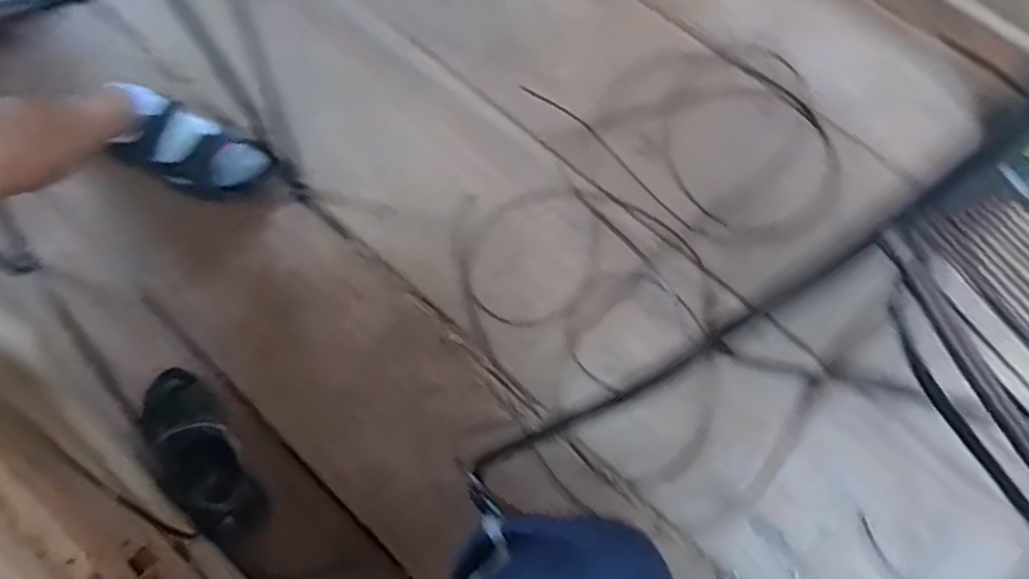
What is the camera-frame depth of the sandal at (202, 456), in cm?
87.7
